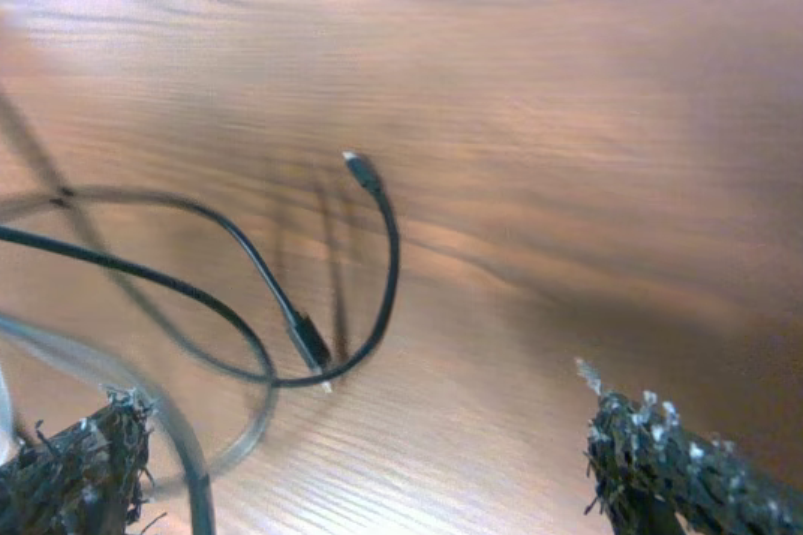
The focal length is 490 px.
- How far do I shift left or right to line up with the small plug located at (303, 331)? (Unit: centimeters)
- left 3.1 centimeters
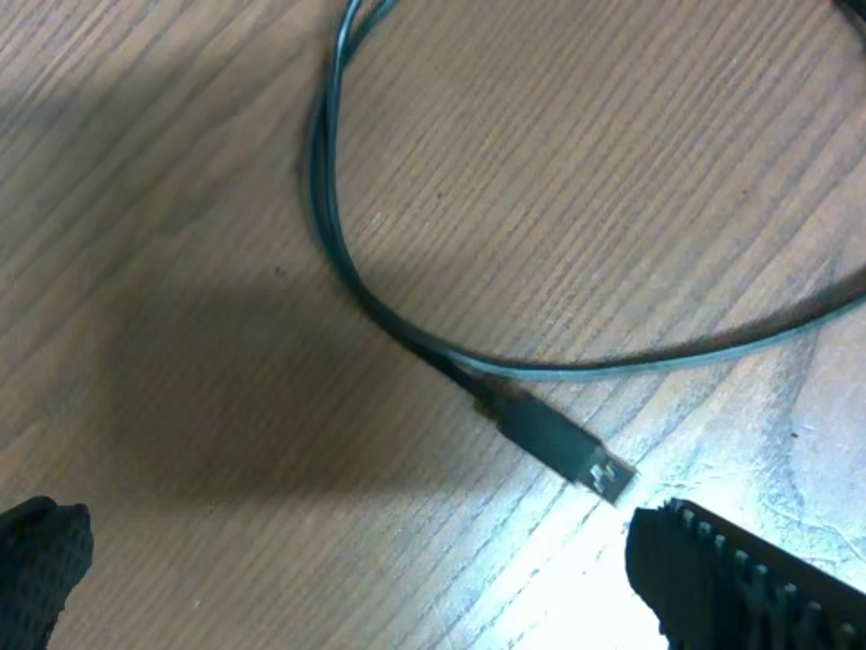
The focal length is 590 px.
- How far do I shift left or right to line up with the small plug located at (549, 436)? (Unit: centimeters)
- right 6.1 centimeters
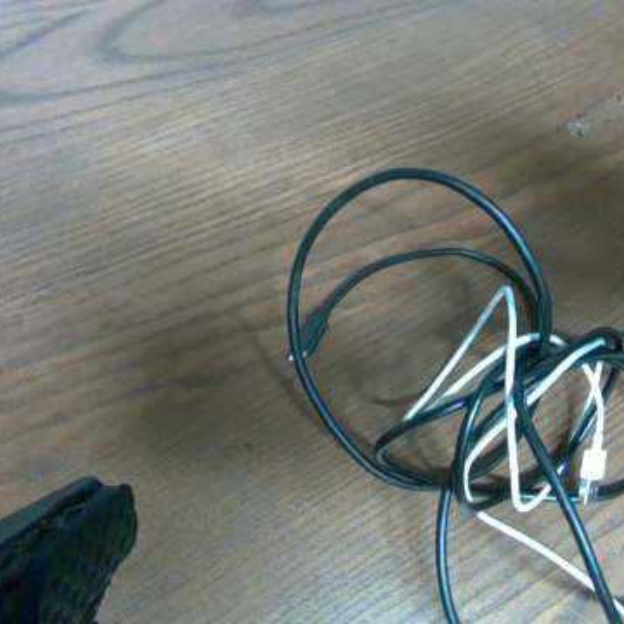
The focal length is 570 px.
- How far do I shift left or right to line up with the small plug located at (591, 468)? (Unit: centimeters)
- right 10.5 centimeters
